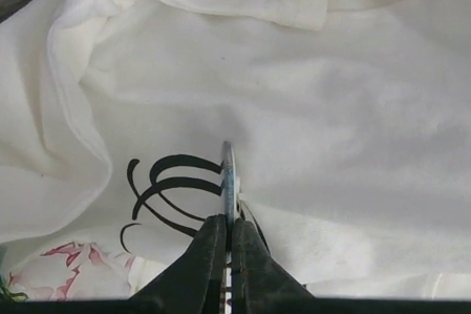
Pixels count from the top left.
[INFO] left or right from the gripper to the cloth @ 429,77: right
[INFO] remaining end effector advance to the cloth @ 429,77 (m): 0.052
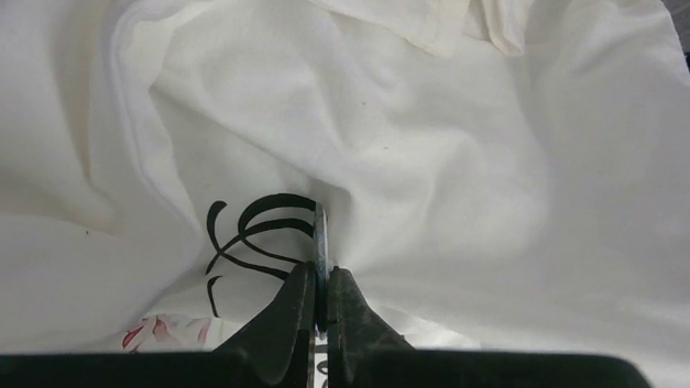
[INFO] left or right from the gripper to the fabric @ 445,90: right
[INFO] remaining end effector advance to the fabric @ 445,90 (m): 0.057
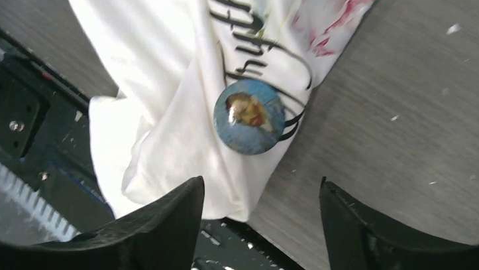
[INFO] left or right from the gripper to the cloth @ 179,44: left
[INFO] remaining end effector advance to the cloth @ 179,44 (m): 0.095
